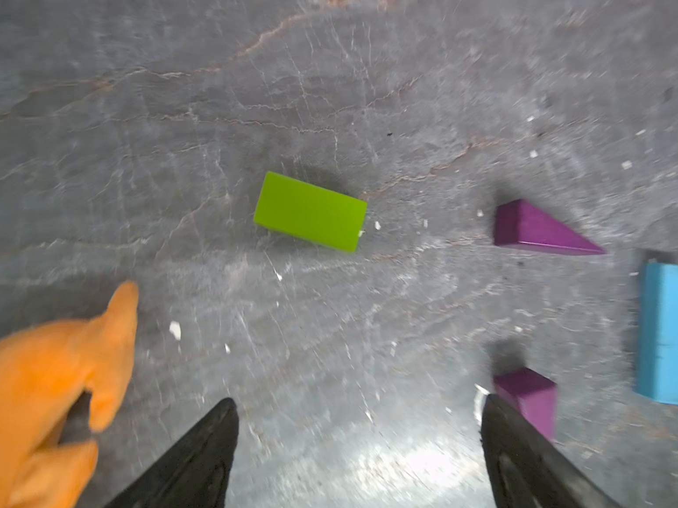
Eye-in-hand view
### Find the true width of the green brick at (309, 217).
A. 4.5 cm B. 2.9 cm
B

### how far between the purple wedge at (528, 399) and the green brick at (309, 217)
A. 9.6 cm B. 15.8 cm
B

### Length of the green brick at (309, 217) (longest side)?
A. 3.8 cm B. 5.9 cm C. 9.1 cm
B

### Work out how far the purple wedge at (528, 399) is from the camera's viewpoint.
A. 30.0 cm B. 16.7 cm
B

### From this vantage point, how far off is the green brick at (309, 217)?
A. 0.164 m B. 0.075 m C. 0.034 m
A

